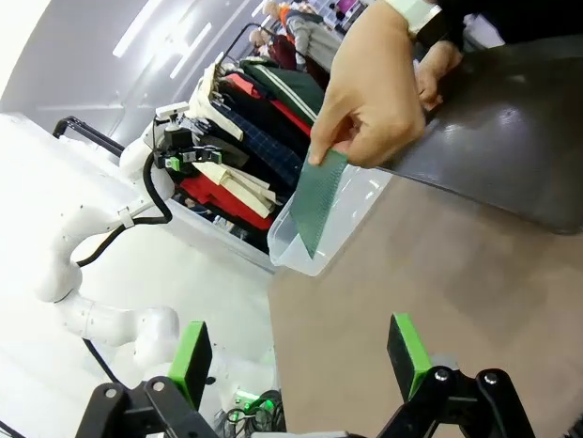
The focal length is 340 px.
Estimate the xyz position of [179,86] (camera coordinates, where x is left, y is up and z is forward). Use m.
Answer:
(2.032, 2.430, 5.643)

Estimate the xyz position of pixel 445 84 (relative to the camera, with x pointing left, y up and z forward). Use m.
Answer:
(-0.268, 0.237, 0.520)

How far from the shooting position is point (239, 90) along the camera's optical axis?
5.574 feet

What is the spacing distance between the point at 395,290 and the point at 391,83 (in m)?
0.324

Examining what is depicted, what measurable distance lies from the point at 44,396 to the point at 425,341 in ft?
10.047

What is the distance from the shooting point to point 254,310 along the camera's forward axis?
6.583 feet

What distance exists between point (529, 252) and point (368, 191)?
383mm

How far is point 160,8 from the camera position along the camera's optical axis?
2.849m

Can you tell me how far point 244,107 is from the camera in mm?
1722

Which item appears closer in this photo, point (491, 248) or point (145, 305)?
point (491, 248)

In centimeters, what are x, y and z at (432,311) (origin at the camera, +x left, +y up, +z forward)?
(-17.9, -11.7, 39.5)

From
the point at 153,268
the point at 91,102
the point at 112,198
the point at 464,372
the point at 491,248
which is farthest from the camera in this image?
the point at 91,102

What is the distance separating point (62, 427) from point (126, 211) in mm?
2491

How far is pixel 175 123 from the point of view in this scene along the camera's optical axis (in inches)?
29.04

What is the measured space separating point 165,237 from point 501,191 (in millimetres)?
1783

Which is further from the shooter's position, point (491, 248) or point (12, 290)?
point (12, 290)

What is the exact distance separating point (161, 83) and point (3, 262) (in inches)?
148.56

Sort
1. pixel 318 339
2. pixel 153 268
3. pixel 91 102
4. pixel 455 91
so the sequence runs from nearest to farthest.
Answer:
pixel 455 91
pixel 318 339
pixel 153 268
pixel 91 102

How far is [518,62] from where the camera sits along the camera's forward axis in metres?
0.360

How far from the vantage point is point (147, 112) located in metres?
4.844

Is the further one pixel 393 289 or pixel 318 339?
pixel 318 339

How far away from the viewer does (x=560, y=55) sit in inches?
11.25

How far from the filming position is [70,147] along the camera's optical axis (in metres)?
1.809
